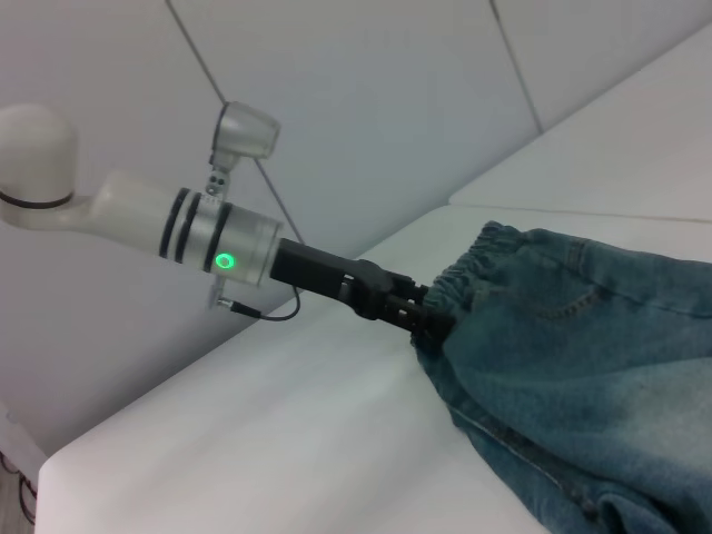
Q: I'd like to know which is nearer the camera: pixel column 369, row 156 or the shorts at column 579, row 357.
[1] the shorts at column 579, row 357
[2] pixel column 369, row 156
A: 1
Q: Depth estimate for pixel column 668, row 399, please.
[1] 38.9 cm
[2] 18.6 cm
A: 1
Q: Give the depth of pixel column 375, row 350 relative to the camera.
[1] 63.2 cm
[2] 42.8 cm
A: 1
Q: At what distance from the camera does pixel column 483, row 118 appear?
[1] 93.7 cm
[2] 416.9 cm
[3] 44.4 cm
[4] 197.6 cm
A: 1
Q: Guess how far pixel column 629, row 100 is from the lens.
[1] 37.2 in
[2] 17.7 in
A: 1
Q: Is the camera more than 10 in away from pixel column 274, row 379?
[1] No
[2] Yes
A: 2
